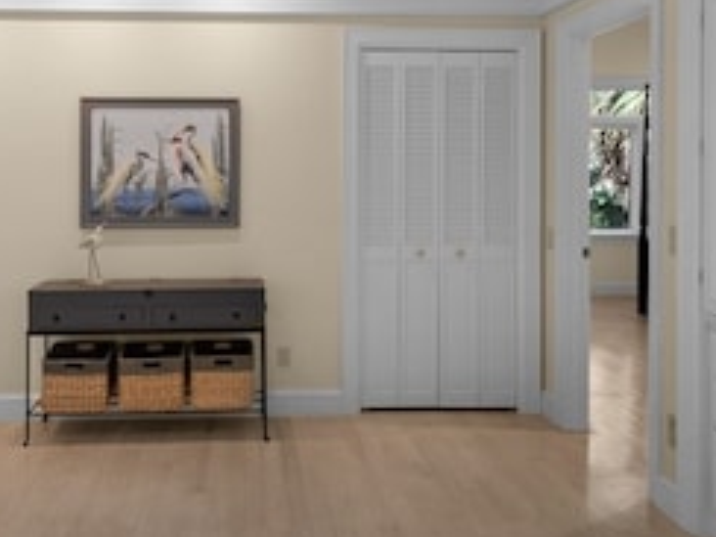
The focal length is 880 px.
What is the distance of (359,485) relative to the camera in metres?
4.21

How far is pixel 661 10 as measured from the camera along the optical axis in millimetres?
3805

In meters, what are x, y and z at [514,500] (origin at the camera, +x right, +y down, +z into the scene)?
(0.66, 0.99, 4.11)

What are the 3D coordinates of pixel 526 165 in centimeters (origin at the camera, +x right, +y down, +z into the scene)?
(98, -63, 527)

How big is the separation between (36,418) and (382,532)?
234 cm

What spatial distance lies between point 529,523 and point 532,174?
7.08 feet

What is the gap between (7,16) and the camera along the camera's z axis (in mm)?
4731

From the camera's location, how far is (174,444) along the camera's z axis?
4.67 metres

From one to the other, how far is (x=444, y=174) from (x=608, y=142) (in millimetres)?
5591

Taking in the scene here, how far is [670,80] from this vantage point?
3796mm

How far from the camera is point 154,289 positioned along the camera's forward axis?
4.71 metres

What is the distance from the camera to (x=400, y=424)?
5.17 meters

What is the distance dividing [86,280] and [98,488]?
4.33ft

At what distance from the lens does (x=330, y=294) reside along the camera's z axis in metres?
5.24

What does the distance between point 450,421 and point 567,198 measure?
1.44 meters

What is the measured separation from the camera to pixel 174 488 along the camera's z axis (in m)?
4.08

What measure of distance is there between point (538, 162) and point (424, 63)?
0.90 m

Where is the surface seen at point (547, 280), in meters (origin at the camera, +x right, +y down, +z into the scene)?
(1.09, 0.04, 5.36)
